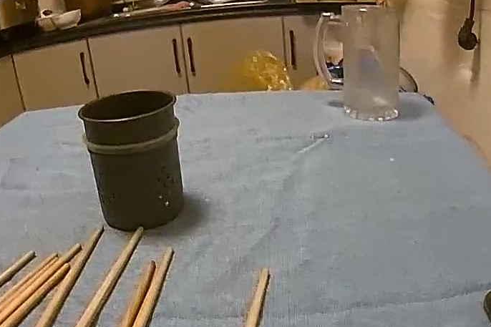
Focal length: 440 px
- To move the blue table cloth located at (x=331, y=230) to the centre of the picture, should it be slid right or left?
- Left.
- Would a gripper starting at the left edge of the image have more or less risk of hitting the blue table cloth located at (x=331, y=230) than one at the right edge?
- Less.
